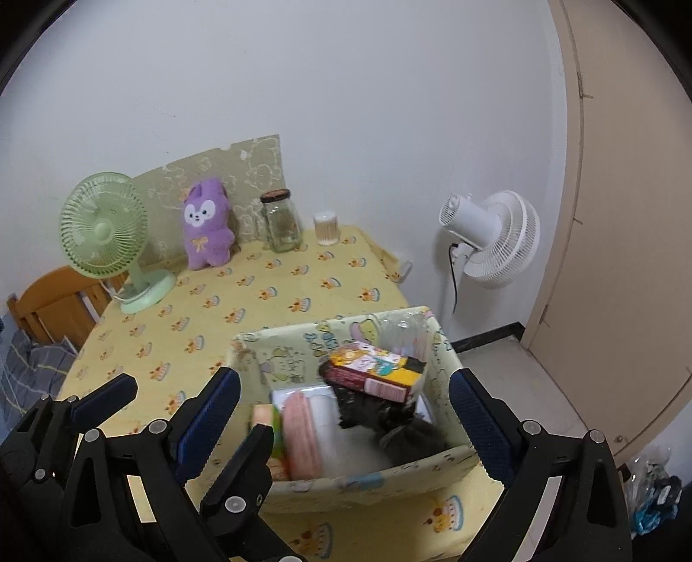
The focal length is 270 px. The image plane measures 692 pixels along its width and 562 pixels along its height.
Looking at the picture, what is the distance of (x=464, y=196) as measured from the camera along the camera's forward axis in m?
0.750

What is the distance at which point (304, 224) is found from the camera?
0.715 metres

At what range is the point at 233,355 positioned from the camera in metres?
0.224

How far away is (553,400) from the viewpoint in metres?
0.890

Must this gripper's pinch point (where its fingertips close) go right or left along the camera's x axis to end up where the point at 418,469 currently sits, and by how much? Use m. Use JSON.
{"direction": "right", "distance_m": 0.044}

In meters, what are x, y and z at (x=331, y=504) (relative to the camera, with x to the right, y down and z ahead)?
(-0.009, 0.152, 0.151)

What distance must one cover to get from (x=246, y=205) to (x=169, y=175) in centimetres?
24.4

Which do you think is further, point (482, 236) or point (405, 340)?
point (482, 236)

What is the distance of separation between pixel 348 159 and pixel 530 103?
71.8 centimetres

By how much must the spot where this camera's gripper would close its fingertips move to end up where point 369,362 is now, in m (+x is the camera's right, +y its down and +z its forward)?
(0.019, 0.015, 0.076)

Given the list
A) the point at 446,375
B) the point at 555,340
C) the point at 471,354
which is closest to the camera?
the point at 446,375

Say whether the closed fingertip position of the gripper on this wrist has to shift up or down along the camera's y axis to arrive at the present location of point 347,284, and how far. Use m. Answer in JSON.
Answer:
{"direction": "up", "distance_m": 0.058}

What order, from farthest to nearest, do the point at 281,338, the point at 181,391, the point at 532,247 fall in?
the point at 532,247 → the point at 181,391 → the point at 281,338

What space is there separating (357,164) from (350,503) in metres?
0.707

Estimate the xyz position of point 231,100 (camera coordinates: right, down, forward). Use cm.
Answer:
(-27.8, -48.4, 48.3)

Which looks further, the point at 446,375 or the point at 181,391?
the point at 181,391

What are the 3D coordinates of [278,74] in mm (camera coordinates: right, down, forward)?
(-161, -544, 471)

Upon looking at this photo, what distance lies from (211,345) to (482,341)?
1241 millimetres

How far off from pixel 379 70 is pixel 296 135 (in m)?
0.288

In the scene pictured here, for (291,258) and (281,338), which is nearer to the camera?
(281,338)

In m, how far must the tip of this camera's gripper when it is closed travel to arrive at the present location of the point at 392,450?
0.114

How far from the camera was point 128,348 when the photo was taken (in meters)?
0.379

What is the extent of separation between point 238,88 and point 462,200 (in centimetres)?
63.0

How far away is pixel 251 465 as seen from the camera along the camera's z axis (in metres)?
0.082

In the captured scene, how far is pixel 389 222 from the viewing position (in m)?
0.760

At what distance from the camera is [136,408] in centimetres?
27.4

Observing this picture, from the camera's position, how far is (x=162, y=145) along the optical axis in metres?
0.494
